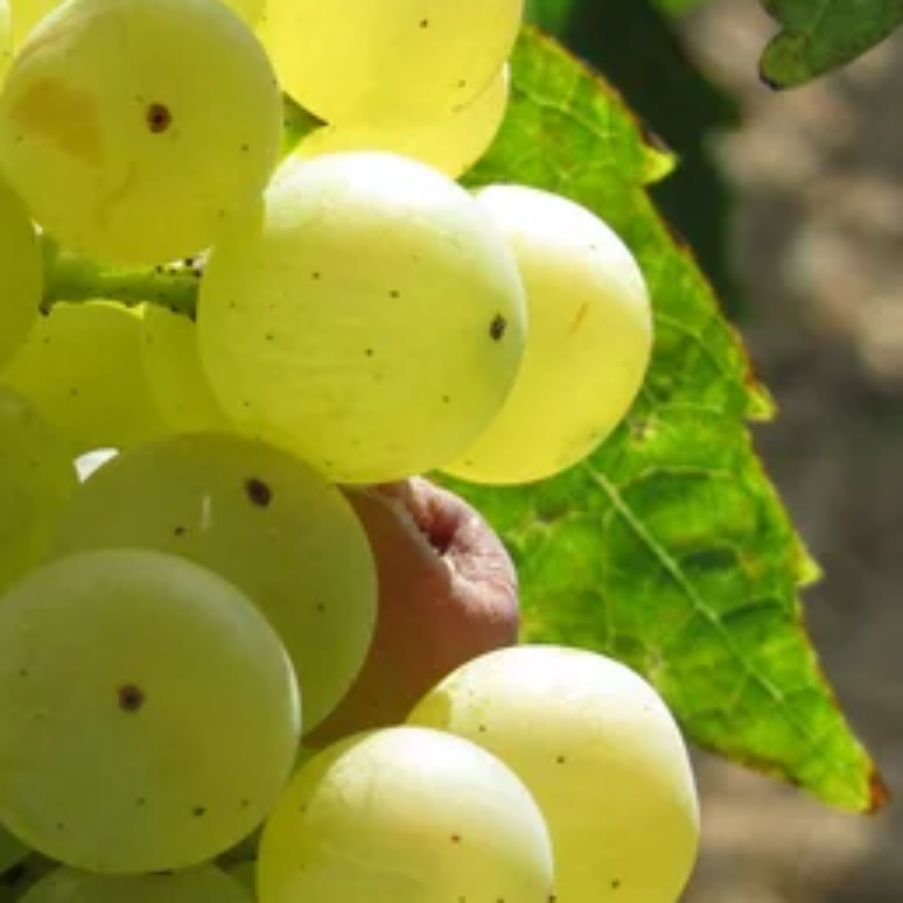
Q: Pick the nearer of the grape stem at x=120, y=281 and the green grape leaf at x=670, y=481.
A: the grape stem
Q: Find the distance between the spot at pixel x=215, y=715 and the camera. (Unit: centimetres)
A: about 20.4 centimeters
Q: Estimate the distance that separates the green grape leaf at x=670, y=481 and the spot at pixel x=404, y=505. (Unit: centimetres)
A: about 5.7 centimeters
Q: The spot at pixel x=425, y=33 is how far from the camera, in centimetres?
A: about 22.8 centimeters
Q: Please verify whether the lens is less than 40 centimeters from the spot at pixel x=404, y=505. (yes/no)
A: yes
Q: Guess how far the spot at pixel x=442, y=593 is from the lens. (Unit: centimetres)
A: about 22.7 centimeters
